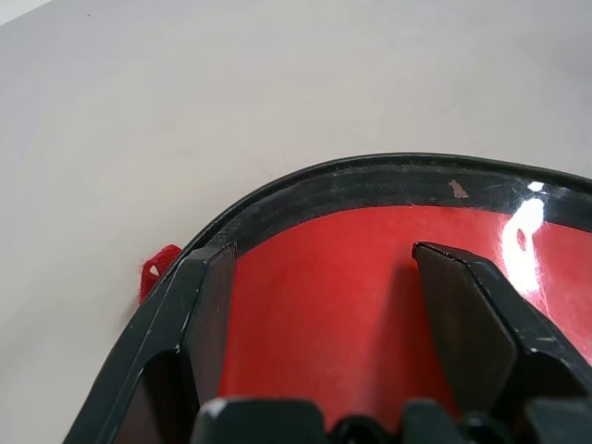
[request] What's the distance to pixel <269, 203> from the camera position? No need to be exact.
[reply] approximately 13 centimeters
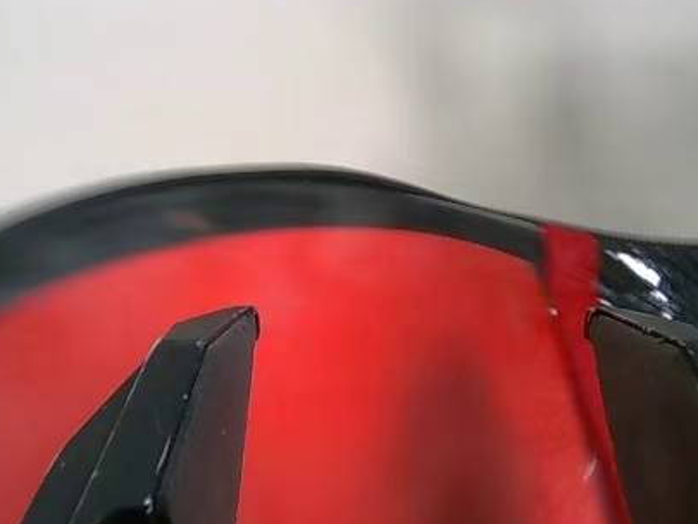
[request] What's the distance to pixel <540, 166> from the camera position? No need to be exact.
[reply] approximately 22 centimeters
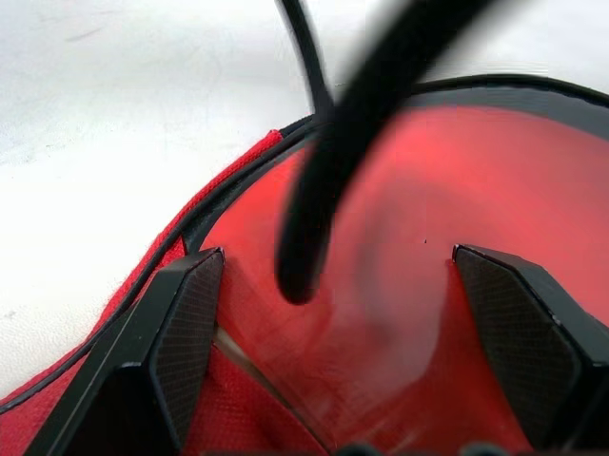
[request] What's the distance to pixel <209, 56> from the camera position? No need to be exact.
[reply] approximately 17 centimeters
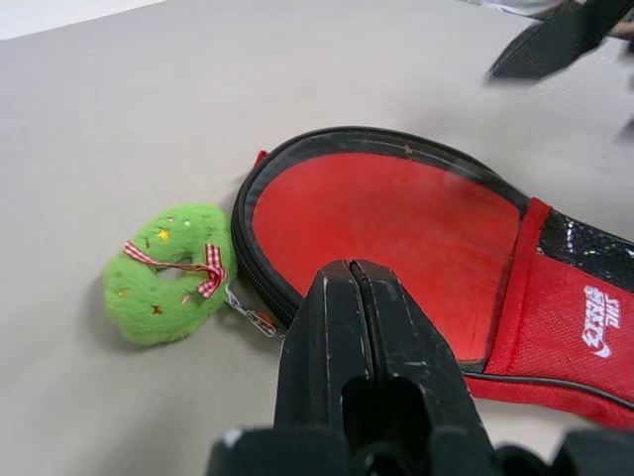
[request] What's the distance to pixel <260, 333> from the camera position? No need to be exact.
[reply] approximately 18 centimeters
